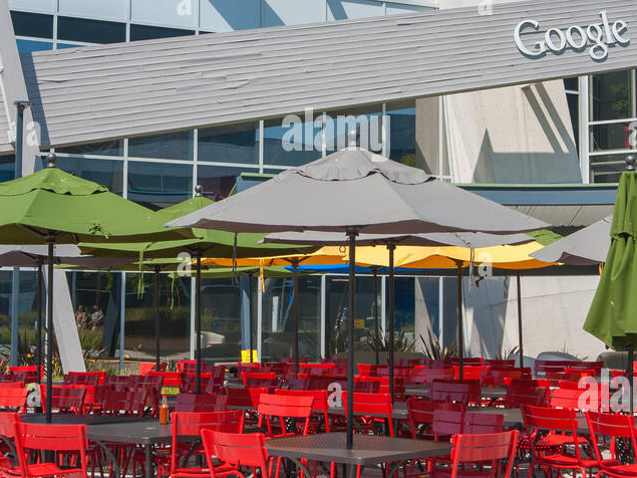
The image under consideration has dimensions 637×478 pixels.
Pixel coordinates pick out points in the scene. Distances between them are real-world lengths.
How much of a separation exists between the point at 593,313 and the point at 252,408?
11.6 ft

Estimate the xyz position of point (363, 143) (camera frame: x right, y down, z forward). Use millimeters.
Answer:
(971, -2058, 24071)

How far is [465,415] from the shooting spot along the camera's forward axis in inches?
334

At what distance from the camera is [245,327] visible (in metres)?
21.9

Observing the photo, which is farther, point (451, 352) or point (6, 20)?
point (451, 352)

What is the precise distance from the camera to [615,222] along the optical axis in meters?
9.58

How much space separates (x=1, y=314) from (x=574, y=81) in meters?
16.4

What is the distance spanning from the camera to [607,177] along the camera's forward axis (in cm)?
2883

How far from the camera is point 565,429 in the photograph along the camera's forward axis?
8.74 m

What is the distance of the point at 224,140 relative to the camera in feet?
74.0

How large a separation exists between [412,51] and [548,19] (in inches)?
127

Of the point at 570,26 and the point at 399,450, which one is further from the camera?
the point at 570,26

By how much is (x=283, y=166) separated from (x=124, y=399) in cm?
1238

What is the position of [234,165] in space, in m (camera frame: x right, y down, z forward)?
(-1.70, -1.49, 22.73)

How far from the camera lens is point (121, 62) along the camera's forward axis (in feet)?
61.8

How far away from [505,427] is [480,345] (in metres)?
14.7

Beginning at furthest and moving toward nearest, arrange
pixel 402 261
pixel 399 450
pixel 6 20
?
pixel 6 20
pixel 402 261
pixel 399 450

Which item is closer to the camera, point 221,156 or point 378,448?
point 378,448

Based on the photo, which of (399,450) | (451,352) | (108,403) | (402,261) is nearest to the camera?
(399,450)

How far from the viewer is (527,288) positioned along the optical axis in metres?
24.9

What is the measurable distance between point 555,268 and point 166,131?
24.0 feet

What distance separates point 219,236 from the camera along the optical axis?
38.6 ft

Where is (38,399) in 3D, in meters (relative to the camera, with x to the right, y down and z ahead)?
(-3.14, 1.79, 12.79)
